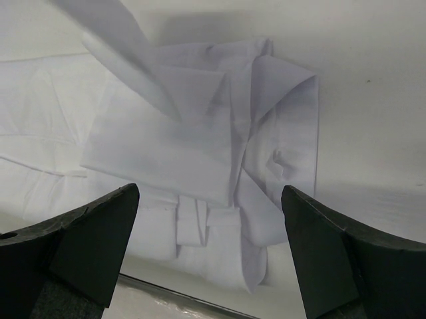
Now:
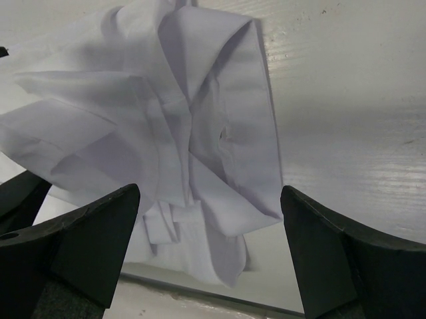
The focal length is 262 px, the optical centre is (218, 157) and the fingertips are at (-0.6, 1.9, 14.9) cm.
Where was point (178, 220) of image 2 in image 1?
[210, 225]
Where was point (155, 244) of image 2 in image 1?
[180, 246]
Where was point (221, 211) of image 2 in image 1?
[255, 220]
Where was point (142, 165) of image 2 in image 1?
[196, 165]
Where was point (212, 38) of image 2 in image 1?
[285, 81]
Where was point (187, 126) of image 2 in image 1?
[244, 143]
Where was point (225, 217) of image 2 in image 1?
[257, 226]
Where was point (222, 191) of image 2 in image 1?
[261, 203]
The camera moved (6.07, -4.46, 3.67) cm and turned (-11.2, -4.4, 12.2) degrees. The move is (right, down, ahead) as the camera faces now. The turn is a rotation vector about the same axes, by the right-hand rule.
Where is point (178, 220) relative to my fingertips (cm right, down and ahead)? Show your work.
In image 1: (210, 225)
Lens distortion: small
Without the rotation = (210, 225) rotated by (11.2, 4.4, -12.2) degrees = (239, 171)
Parallax in x = 239 - 178 = 61 px
Pixels from centre = 239 - 218 = 21 px
Depth = (focal length · move right - pixels from centre · move ahead) / parallax = (262 · 6.07 - 21 · 3.67) / 61 = (1590.34 - 77.07) / 61 = 1513.27 / 61 = 24.8 cm
Right of the camera = (x - centre x) · depth / focal length = (178 - 218) · 24.8 / 262 = -3.8 cm
Down from the camera = (y - centre y) · depth / focal length = (220 - 157) · 24.8 / 262 = 6.0 cm
From the fingertips = (right, down, depth) - fingertips = (-3.8, 6.0, 24.8) - (-0.6, 1.9, 14.9) = (-3.2, 4.1, 9.9) cm
Between the fingers? no
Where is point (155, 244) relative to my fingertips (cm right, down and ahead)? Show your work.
In image 1: (180, 246)
Lens distortion: small
Without the rotation = (180, 246) rotated by (11.2, 4.4, -12.2) degrees = (215, 195)
Parallax in x = 215 - 155 = 60 px
Pixels from centre = 215 - 218 = -3 px
Depth = (focal length · move right - pixels from centre · move ahead) / parallax = (262 · 6.07 - (-3) · 3.67) / 60 = (1590.34 - (-11.01)) / 60 = 1601.35 / 60 = 26.7 cm
Right of the camera ≈ -6.5 cm
Down from the camera ≈ 9.0 cm
From the fingertips = (right, down, depth) - fingertips = (-6.5, 9.0, 26.7) - (-0.6, 1.9, 14.9) = (-5.9, 7.1, 11.8) cm
Between the fingers? no
